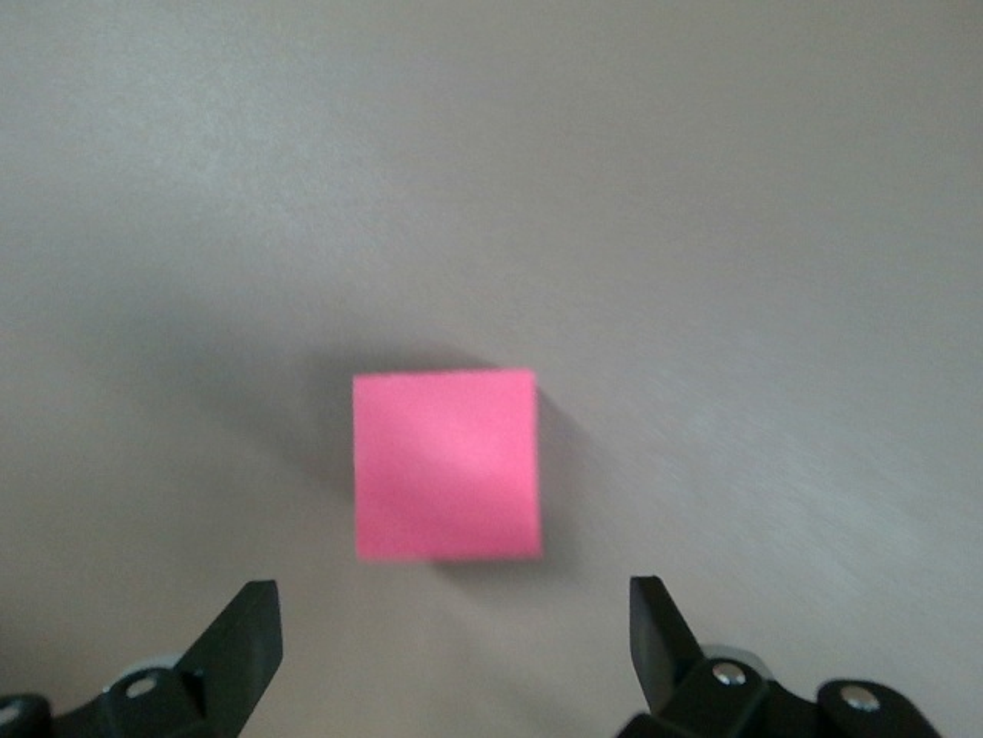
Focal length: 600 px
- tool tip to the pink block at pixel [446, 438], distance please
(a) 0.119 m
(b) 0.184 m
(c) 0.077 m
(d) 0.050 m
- d
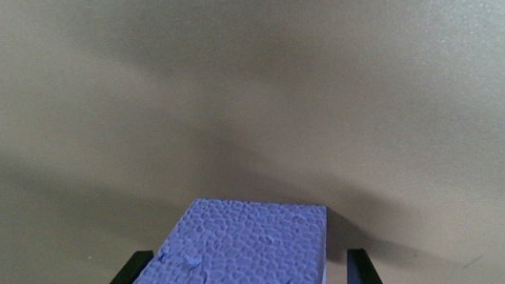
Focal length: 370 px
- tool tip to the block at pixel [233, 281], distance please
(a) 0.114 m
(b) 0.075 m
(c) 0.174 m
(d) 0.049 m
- d
